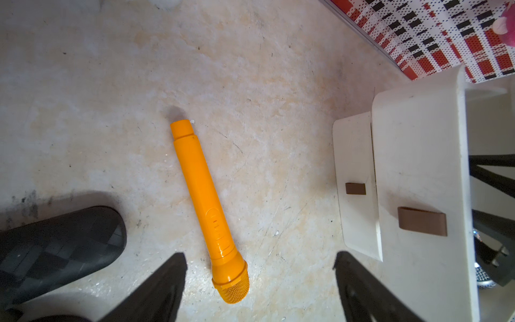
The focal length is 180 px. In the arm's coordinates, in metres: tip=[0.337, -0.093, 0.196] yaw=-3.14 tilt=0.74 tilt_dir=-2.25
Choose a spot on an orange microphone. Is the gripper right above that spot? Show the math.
Orange microphone: at (204, 201)
Where the gripper would land: (199, 211)
Offset right in the image ≈ 0.005 m
Offset up in the image ≈ 0.012 m
Image right, in the arm's axes = (cos(yaw), sin(yaw)) = (cos(-3.14), sin(-3.14)) = (-1.000, -0.002)
Image up, in the arm's axes = (-sin(yaw), cos(yaw)) = (0.002, -1.000)
Move = offset right × image right + offset up × image up = 0.005 × (-1.000, -0.002) + 0.012 × (0.002, -1.000) = (-0.005, -0.012) m
New position = tip + move = (0.337, -0.093) + (-0.005, -0.012) = (0.332, -0.105) m
Distance to move = √((-0.005)² + (-0.012)²) = 0.013 m
Lined up (within 0.02 m)? 0.013 < 0.02, so yes
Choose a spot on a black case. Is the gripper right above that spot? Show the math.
Black case: at (61, 239)
Where the gripper would land: (199, 211)
Offset right in the image ≈ -0.122 m
Offset up in the image ≈ -0.012 m
Image right, in the arm's axes = (cos(yaw), sin(yaw)) = (cos(-3.14), sin(-3.14)) = (-1.000, -0.002)
Image up, in the arm's axes = (-sin(yaw), cos(yaw)) = (0.002, -1.000)
Move = offset right × image right + offset up × image up = -0.122 × (-1.000, -0.002) + (-0.012) × (0.002, -1.000) = (0.122, 0.012) m
New position = tip + move = (0.337, -0.093) + (0.122, 0.012) = (0.459, -0.081) m
Distance to move = √(0.122² + 0.012²) = 0.123 m
Lined up (within 0.02 m)? 0.123 ≥ 0.02, so no
